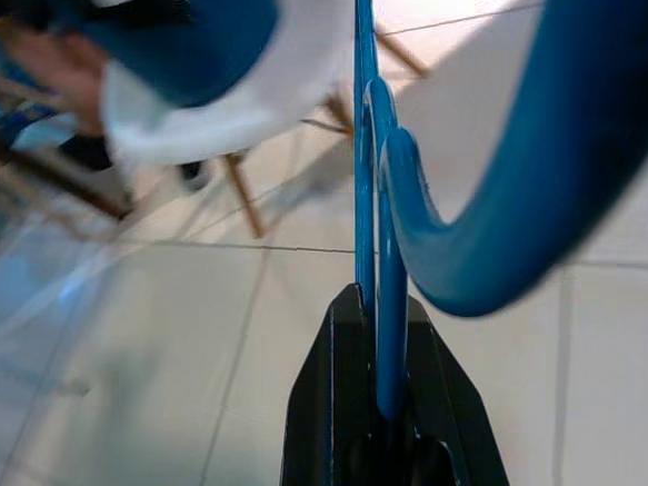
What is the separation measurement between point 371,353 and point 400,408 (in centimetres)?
1.0

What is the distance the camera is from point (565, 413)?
0.622 metres

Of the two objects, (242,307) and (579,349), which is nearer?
(579,349)

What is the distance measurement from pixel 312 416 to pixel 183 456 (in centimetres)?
90.6

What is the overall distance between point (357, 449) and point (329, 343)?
0.019 m

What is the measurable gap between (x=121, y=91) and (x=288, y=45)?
304mm

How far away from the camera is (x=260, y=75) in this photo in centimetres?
58.2

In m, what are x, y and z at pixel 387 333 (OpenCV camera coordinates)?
(0.009, 0.013, 0.066)

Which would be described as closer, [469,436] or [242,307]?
[469,436]

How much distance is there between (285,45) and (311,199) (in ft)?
1.336

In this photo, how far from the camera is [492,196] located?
44mm

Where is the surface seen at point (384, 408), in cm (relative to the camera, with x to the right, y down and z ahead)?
(0.9, 2.5, 6.8)

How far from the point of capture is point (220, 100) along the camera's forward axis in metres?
0.604

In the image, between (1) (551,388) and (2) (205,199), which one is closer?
(1) (551,388)

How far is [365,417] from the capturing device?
0.065 meters

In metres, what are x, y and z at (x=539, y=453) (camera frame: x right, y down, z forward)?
(0.293, 0.285, 0.616)

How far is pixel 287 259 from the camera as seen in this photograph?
0.920 m

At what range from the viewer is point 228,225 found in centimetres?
103.1

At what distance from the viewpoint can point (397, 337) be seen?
0.216 feet

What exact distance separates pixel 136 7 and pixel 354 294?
0.485m

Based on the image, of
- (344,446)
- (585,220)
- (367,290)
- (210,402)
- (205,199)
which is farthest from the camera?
(205,199)

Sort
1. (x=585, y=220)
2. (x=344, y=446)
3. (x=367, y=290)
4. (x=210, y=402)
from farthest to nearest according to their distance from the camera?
1. (x=210, y=402)
2. (x=367, y=290)
3. (x=344, y=446)
4. (x=585, y=220)

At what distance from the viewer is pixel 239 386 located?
33.76 inches
